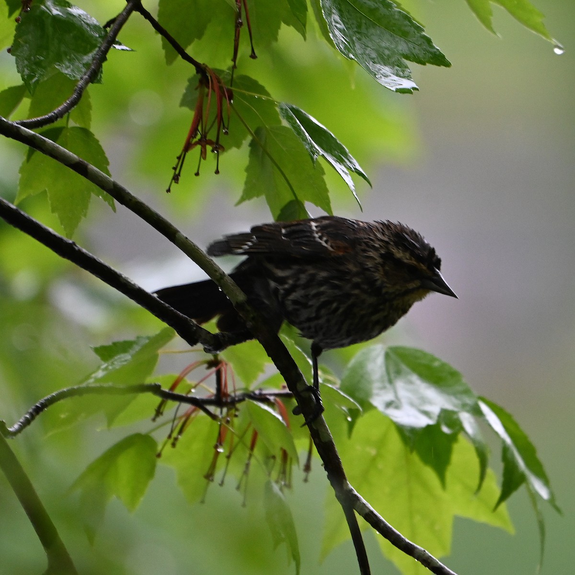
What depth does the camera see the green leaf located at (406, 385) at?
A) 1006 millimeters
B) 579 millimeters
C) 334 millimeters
B
